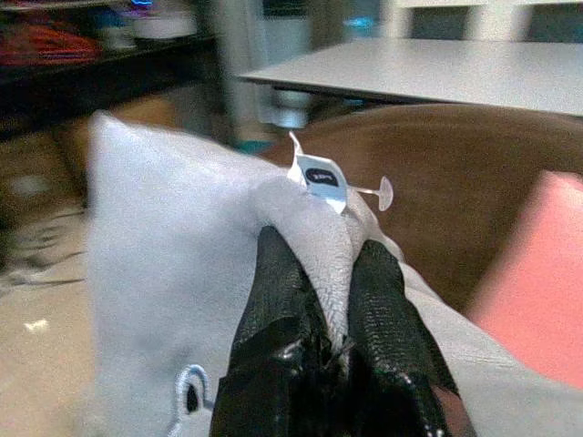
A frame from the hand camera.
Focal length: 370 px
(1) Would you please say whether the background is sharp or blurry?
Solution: It is blurry.
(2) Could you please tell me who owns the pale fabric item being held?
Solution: I can't tell from the photo who owns it.
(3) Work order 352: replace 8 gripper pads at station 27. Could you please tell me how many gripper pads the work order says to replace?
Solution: 8 gripper pads
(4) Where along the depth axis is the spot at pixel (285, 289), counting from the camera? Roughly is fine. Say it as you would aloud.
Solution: Six centimetres
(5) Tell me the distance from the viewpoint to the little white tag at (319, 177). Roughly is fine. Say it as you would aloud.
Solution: Nine centimetres
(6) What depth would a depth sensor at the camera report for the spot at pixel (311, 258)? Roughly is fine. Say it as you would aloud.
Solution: Seven centimetres
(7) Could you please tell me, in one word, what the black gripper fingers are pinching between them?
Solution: Fabric
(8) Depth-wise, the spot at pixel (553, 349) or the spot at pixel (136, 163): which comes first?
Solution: The spot at pixel (136, 163)
